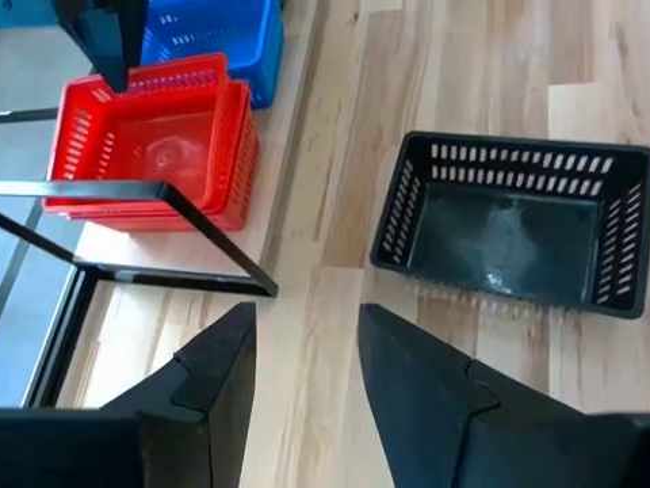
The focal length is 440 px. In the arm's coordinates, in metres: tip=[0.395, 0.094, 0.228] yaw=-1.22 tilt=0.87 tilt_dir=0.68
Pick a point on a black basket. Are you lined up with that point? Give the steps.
Black basket: at (517, 214)
Going straight down, the gripper lands at: (415, 416)
Offset right in the image ≈ 0.098 m
Offset up in the image ≈ 0.143 m
Image right, in the arm's axes = (cos(yaw), sin(yaw)) = (cos(-1.22), sin(-1.22)) = (0.344, -0.939)
Image up, in the arm's axes = (-sin(yaw), cos(yaw)) = (0.939, 0.344)
Move = offset right · image right + offset up · image up = 0.098 · (0.344, -0.939) + 0.143 · (0.939, 0.344) = (0.168, -0.043) m
Goal = tip + move = (0.395, 0.094) + (0.168, -0.043) = (0.563, 0.051) m
Distance to move = √(0.168² + (-0.043)²) = 0.173 m
Lined up (within 0.02 m)? 0.173 ≥ 0.02, so no
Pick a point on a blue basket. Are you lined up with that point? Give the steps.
Blue basket: at (234, 27)
Going straight down, the gripper lands at: (415, 416)
Offset right in the image ≈ -0.118 m
Offset up in the image ≈ 0.365 m
Image right, in the arm's axes = (cos(yaw), sin(yaw)) = (cos(-1.22), sin(-1.22)) = (0.344, -0.939)
Image up, in the arm's axes = (-sin(yaw), cos(yaw)) = (0.939, 0.344)
Move = offset right · image right + offset up · image up = -0.118 · (0.344, -0.939) + 0.365 · (0.939, 0.344) = (0.302, 0.236) m
Goal = tip + move = (0.395, 0.094) + (0.302, 0.236) = (0.697, 0.330) m
Distance to move = √(0.302² + 0.236²) = 0.383 m
Lined up (within 0.02 m)? 0.383 ≥ 0.02, so no
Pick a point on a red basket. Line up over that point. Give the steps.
Red basket: at (168, 130)
Going straight down, the gripper lands at: (415, 416)
Offset right in the image ≈ -0.165 m
Offset up in the image ≈ 0.228 m
Image right, in the arm's axes = (cos(yaw), sin(yaw)) = (cos(-1.22), sin(-1.22)) = (0.344, -0.939)
Image up, in the arm's axes = (-sin(yaw), cos(yaw)) = (0.939, 0.344)
Move = offset right · image right + offset up · image up = -0.165 · (0.344, -0.939) + 0.228 · (0.939, 0.344) = (0.157, 0.233) m
Goal = tip + move = (0.395, 0.094) + (0.157, 0.233) = (0.552, 0.327) m
Distance to move = √(0.157² + 0.233²) = 0.281 m
Lined up before the move (within 0.02 m)? 0.281 ≥ 0.02, so no
